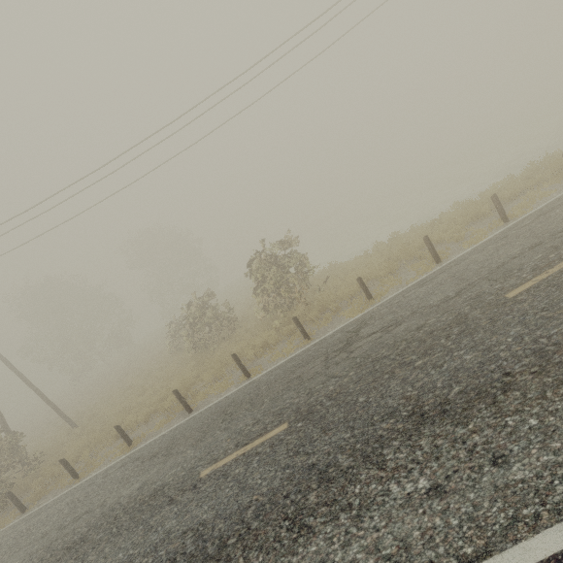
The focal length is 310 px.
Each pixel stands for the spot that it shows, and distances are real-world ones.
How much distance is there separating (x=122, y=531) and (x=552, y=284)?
9890mm

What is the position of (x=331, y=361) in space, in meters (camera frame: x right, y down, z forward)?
(1.29, 2.08, 8.01)

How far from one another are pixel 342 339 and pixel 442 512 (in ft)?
18.2

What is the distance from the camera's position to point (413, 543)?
339cm

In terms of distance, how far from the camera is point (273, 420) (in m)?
7.04

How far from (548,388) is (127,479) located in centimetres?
1003

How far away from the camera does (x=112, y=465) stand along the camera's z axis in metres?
10.6

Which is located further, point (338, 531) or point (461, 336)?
point (461, 336)

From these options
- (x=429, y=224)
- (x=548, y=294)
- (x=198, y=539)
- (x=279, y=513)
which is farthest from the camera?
(x=429, y=224)

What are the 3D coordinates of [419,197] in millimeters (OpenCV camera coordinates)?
(12146, -7348, 27220)

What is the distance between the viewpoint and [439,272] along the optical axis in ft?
30.6

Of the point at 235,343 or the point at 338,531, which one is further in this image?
the point at 235,343

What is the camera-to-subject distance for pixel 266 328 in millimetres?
15412

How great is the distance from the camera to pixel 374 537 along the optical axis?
3655mm

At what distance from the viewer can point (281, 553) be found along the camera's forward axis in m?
4.13

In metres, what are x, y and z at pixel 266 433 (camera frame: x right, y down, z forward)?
(-0.33, 3.31, 6.74)

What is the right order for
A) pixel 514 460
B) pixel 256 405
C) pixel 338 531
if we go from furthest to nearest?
1. pixel 256 405
2. pixel 338 531
3. pixel 514 460

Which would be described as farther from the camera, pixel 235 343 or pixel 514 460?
pixel 235 343

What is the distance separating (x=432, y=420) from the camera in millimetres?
4588
